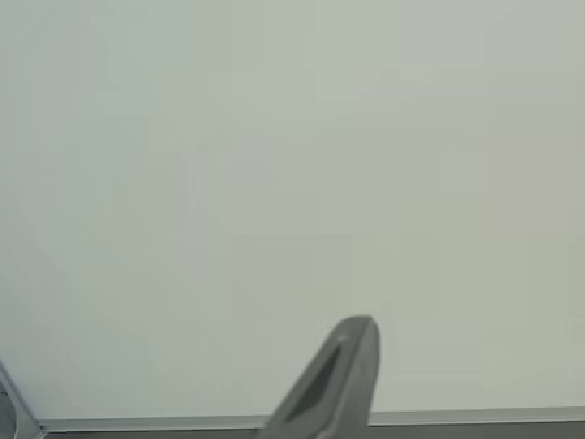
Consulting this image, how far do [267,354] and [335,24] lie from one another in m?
0.37

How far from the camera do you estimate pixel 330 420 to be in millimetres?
87

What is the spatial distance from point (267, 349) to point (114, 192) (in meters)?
0.22

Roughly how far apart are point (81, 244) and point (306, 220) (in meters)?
0.25

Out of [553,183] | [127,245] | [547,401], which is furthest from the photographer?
[127,245]

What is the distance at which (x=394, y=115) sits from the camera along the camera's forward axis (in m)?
0.57

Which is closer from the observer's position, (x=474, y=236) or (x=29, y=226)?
(x=474, y=236)

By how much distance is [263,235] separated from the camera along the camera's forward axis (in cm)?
67.3

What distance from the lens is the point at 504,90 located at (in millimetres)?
526

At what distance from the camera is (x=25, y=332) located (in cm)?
84.8

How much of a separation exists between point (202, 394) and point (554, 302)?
16.94 inches

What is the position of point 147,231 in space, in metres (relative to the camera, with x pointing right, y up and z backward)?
(-0.139, -0.014, -0.720)

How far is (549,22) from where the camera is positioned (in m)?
0.49

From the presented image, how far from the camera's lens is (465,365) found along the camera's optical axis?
25.61 inches

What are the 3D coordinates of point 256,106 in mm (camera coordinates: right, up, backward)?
(-28, 100, -616)

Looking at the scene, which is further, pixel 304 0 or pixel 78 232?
pixel 78 232

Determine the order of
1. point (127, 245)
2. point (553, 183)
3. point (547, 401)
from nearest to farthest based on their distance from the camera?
point (553, 183) < point (547, 401) < point (127, 245)

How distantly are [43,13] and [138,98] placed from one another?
0.329 feet

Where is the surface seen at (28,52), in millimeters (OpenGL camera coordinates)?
(-227, 147, -677)

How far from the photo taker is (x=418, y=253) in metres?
0.62

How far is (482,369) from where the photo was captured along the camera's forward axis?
64.6 centimetres

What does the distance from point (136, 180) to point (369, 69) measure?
26.6cm

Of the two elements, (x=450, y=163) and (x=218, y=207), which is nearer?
(x=450, y=163)
